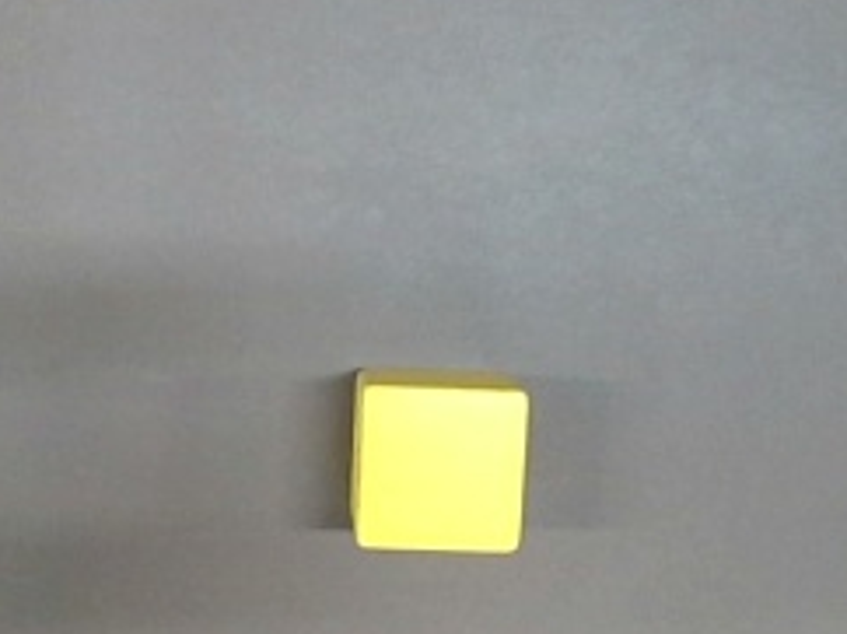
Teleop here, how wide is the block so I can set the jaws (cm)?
5.2 centimeters.
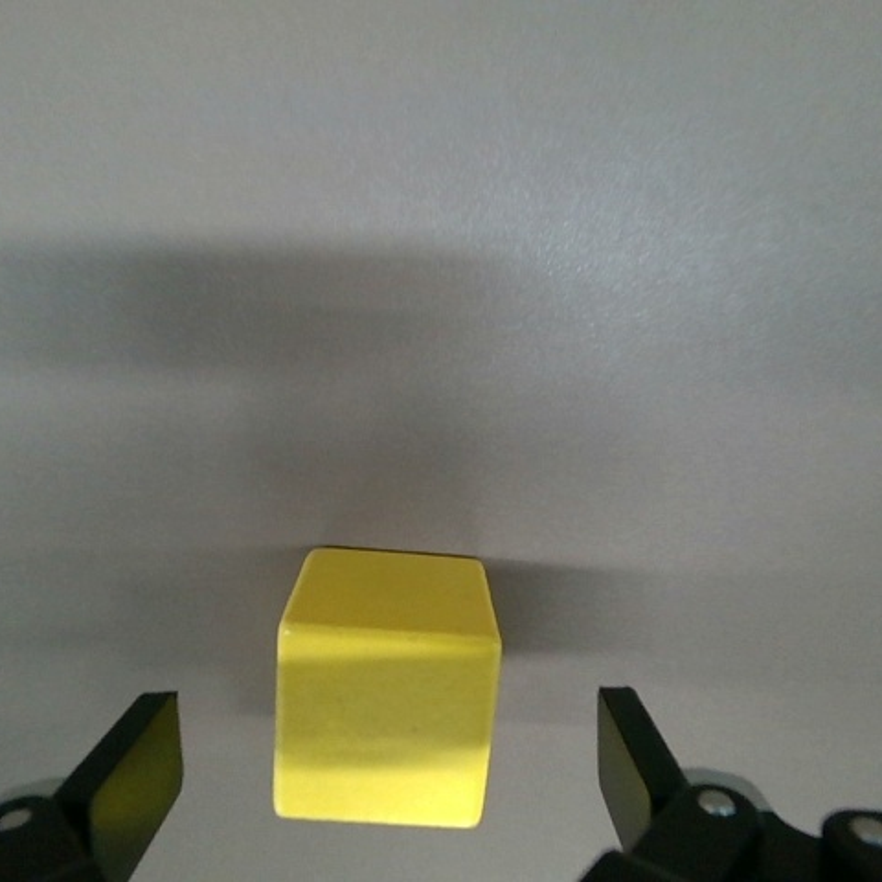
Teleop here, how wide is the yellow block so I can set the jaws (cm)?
4.9 centimeters.
